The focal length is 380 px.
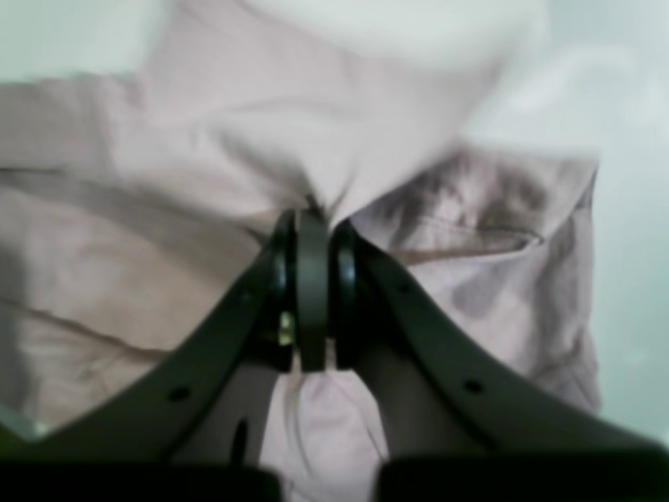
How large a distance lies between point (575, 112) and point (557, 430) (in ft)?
0.55

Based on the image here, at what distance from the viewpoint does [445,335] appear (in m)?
0.07

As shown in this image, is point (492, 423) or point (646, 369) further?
point (646, 369)

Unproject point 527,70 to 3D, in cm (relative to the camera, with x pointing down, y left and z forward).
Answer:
(-8.1, -8.6, 17.4)

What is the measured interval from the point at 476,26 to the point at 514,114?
0.137ft

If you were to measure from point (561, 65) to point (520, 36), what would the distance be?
0.02 meters

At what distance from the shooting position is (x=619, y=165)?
17.5 centimetres

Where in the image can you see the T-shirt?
(118, 208)

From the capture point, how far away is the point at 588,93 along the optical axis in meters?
0.17

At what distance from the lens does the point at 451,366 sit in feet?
0.20

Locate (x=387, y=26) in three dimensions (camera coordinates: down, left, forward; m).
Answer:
(-0.102, -0.024, 0.175)

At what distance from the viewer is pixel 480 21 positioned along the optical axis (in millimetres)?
170

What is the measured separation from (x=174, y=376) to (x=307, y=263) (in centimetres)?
4.0

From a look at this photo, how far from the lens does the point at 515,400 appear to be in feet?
0.18

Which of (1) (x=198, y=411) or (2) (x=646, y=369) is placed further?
(2) (x=646, y=369)

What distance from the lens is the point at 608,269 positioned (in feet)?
0.61

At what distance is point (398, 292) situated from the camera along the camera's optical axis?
8.2 centimetres
